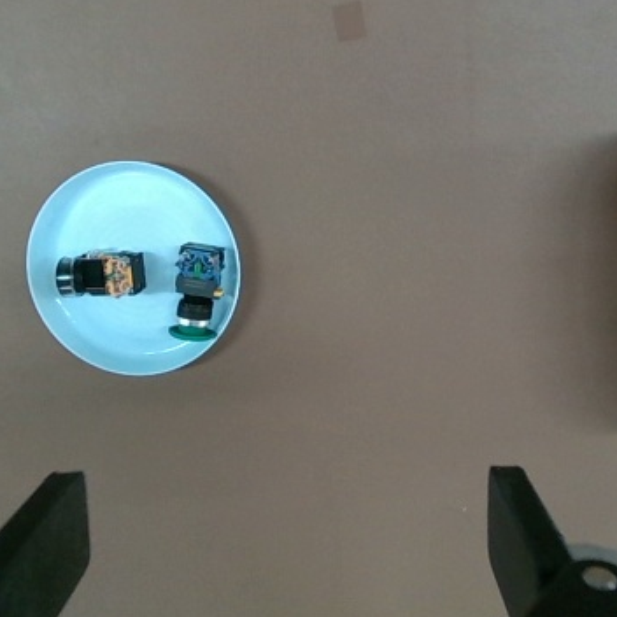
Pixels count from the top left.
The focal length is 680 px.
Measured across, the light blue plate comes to 18.4 cm.
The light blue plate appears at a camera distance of 58.0 cm.
